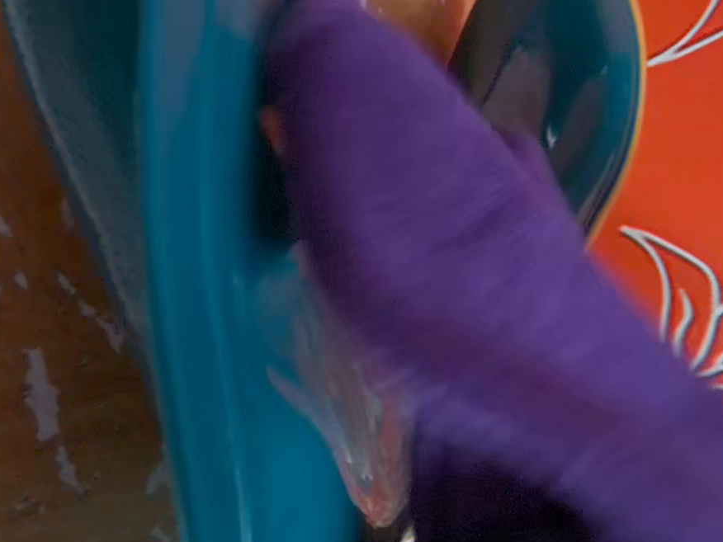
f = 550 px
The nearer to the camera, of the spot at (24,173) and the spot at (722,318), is the spot at (24,173).
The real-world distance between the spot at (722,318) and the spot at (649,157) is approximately 17.0 cm.
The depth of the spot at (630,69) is 26.6 cm.
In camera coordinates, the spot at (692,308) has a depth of 67.3 cm.
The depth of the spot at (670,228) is 68.1 cm.
